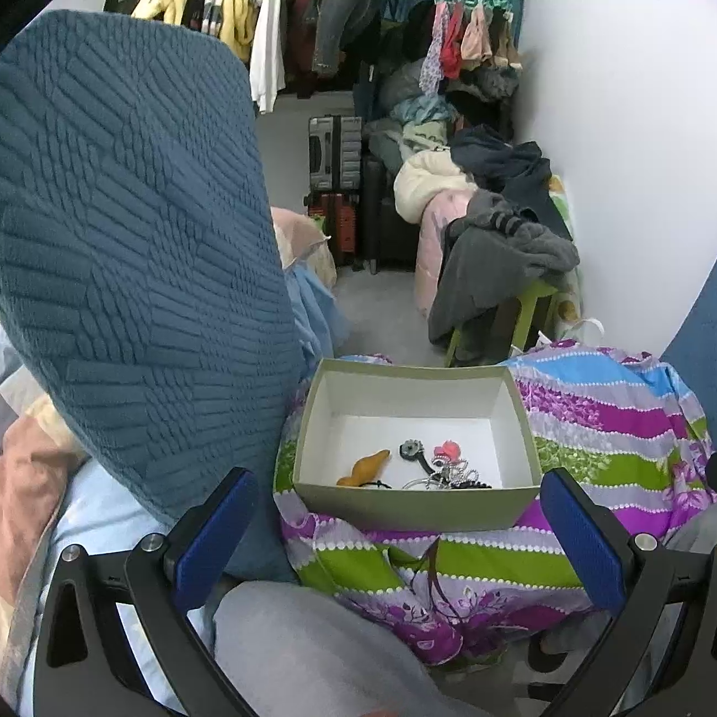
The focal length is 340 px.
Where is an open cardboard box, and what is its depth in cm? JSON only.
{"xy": [417, 502], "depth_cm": 30.6}
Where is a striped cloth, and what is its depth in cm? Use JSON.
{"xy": [598, 430], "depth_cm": 49.6}
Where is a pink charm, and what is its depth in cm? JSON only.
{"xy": [447, 450], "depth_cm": 44.6}
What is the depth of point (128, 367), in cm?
14.8
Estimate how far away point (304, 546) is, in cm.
27.8
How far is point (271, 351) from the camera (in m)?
0.387
